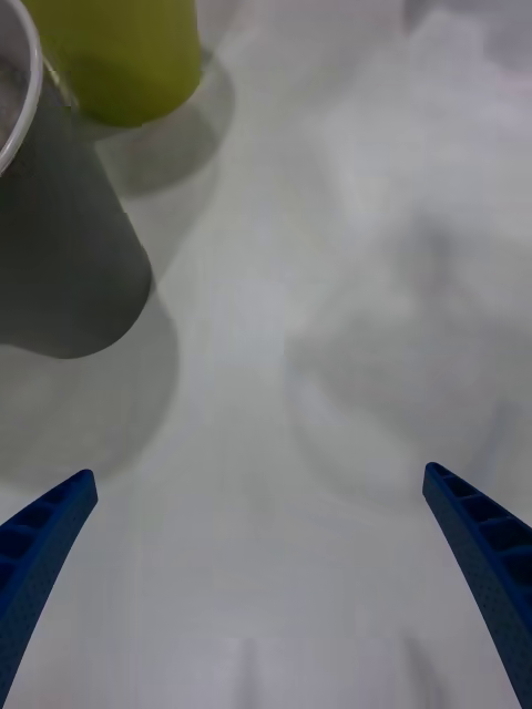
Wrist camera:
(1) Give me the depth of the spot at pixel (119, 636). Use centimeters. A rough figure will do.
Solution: 35 centimeters
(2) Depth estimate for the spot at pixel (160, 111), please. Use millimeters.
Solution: 481 millimeters
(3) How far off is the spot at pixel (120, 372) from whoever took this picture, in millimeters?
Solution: 413 millimeters
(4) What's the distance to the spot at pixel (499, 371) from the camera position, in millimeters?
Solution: 373 millimeters
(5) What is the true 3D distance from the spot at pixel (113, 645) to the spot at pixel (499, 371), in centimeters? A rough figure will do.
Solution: 40 centimeters
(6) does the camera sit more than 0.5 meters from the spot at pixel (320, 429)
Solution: no
